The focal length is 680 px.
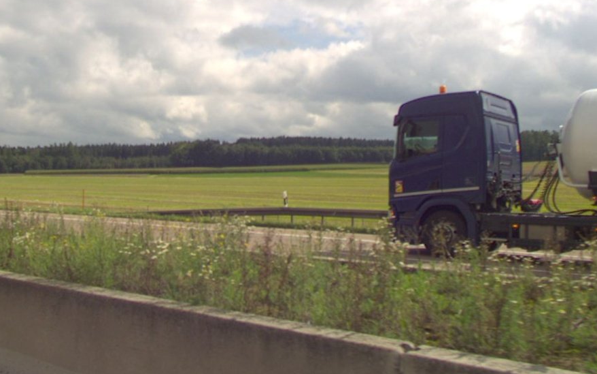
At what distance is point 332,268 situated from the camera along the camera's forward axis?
39.8 feet

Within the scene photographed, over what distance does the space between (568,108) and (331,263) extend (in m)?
5.27

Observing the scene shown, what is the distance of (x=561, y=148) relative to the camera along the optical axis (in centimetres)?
1342

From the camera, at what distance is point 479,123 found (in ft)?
47.0

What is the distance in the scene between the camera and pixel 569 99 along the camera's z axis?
44.1ft

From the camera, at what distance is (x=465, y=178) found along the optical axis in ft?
47.4

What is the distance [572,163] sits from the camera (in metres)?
13.4

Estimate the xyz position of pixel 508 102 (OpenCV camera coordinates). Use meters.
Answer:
(4.10, -1.64, 14.03)

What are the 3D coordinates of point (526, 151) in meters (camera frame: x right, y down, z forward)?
(4.35, -0.68, 13.79)

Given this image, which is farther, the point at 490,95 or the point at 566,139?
the point at 490,95

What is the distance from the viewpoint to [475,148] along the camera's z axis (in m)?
14.3

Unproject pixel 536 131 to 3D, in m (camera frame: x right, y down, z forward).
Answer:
(4.51, -1.06, 13.71)

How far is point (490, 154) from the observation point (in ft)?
46.9

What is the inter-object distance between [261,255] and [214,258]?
1330 mm

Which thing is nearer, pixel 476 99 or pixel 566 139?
pixel 566 139

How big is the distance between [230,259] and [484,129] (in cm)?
572

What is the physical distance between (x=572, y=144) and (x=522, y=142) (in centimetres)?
91

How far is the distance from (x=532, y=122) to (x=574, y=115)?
0.74 metres

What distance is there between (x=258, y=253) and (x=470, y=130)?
506 cm

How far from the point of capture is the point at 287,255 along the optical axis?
14175mm
